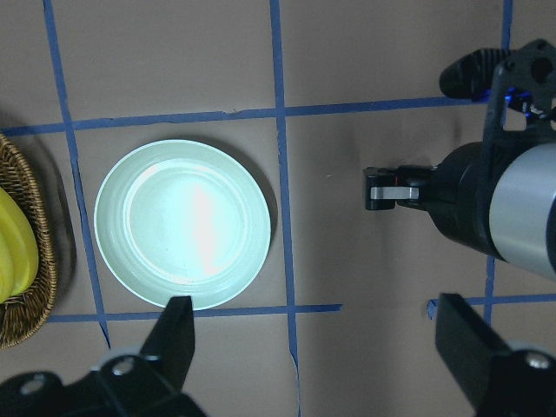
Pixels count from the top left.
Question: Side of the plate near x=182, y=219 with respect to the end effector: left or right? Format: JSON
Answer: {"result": "left"}

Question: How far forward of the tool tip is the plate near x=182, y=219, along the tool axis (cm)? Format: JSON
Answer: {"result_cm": 30.4}

